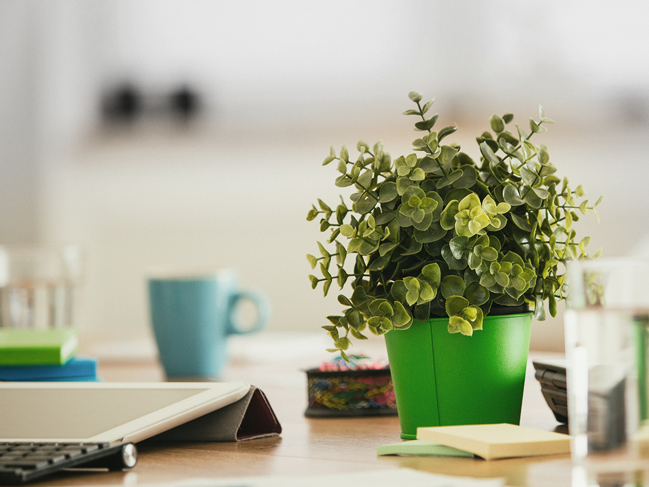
[request] Is the green sticky note at pixel x=420, y=449 out past 0.41 m from the camera? Return a boolean.
[reply] true
[request] Checking: how far is the tablet case stand at pixel x=229, y=421 from my camera right now? (in metres)
[reply] 0.971 m
[request] Need depth of the green plastic flower pot at pixel x=459, y=372 from the camera. (in metres)
[reply] 0.947 m
[request] Checking: how far is the blue ceramic mug at pixel x=197, y=319 from the green plastic flower pot at pixel x=459, y=372? (in metres)
[reply] 0.510 m
